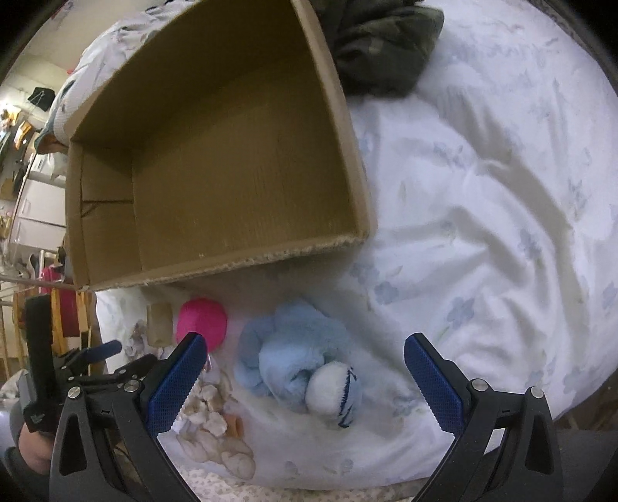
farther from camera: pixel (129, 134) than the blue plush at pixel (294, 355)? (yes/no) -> Yes
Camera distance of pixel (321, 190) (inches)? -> 6.6 inches
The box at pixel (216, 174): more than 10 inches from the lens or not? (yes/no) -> No
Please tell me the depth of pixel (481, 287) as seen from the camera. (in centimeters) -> 12.8 centimeters
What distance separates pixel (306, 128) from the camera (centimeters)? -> 16.6 centimeters
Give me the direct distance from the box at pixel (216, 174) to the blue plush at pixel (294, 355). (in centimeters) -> 17.2 centimeters
